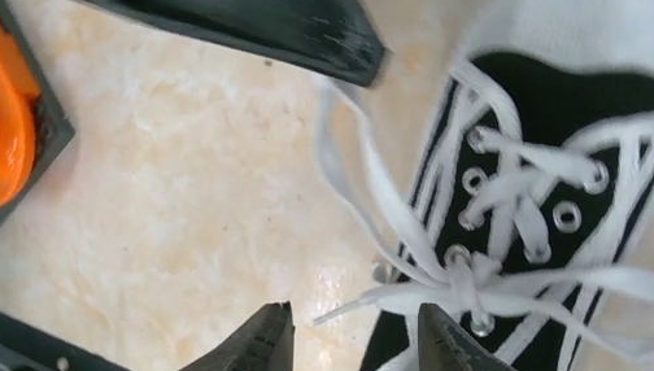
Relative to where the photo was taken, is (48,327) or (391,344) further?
(48,327)

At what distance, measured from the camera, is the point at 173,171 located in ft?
1.111

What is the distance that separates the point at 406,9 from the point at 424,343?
0.175 m

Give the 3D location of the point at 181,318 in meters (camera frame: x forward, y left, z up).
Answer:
(0.339, 0.088, -0.081)

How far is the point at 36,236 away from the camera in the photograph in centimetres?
40.8

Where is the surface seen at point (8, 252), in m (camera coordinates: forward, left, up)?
(0.425, 0.234, -0.050)

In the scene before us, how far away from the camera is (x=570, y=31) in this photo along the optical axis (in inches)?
7.37

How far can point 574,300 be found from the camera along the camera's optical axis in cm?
17.2

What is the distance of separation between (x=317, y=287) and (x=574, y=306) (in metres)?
0.145

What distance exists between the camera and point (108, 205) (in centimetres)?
36.8

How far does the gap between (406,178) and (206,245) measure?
0.130 m

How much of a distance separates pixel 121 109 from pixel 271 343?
0.926 ft

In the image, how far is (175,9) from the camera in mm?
164

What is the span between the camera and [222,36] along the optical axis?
0.165 meters

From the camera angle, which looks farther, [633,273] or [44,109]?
[44,109]

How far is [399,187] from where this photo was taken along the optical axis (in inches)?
10.42

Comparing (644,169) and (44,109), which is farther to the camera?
(44,109)
